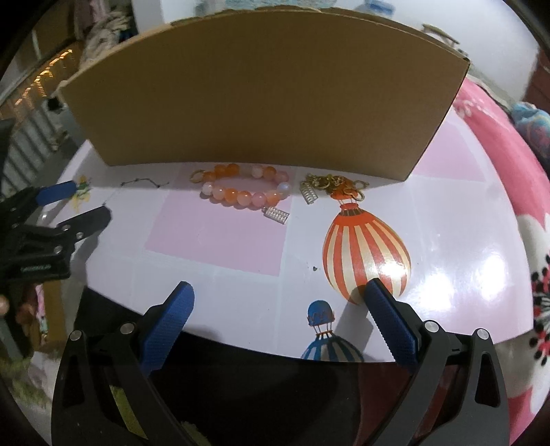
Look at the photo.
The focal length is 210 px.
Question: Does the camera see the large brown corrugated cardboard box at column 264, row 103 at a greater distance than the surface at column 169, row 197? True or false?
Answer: false

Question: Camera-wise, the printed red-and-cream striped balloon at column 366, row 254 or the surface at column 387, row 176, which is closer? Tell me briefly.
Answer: The printed red-and-cream striped balloon at column 366, row 254 is in front.

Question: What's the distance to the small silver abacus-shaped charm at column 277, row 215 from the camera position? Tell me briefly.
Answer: 14.3 centimetres from the camera.

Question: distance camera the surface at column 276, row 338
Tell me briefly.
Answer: I'd estimate 10.8 centimetres.

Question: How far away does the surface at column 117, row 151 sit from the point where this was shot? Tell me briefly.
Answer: Roughly 15.5 centimetres.

